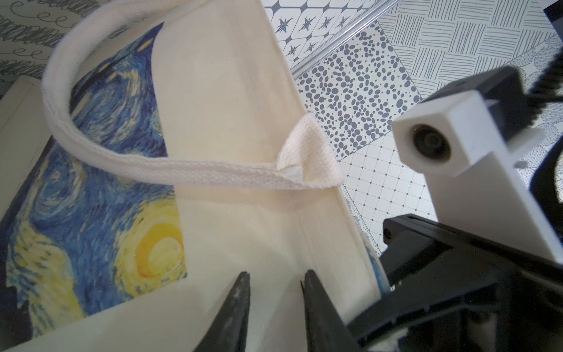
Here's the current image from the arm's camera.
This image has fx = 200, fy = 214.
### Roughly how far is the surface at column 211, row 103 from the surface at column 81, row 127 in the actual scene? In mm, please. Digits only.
97

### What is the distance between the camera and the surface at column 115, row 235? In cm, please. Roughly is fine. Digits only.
11

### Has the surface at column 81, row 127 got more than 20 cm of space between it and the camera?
no

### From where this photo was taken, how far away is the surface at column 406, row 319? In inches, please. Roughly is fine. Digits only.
3

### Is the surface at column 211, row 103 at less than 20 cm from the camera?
yes

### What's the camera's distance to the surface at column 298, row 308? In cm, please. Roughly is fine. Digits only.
9

